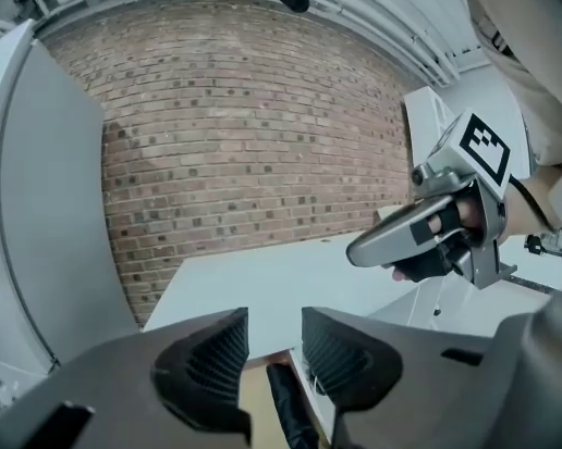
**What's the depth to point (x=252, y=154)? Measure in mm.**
773 mm

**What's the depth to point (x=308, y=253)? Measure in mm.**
745 mm

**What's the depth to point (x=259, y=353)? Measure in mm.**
267 mm

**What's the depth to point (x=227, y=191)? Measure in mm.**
751 mm

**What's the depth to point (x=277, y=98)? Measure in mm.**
777 mm

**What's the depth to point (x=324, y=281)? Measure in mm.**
513 mm

